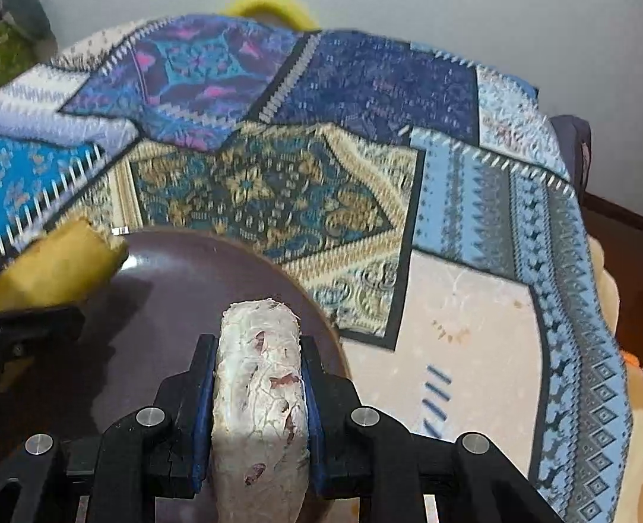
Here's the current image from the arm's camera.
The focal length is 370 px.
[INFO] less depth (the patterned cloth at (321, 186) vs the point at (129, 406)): point at (129, 406)
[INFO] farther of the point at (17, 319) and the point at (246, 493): point at (17, 319)
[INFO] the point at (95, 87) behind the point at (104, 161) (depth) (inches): 2
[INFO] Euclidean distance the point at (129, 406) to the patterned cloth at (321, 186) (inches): 7
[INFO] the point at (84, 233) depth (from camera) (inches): 5
